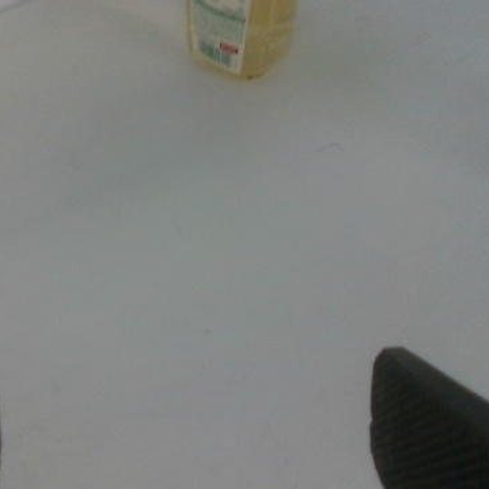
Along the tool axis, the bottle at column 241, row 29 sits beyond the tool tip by 275 mm.
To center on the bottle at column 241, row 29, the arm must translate right.
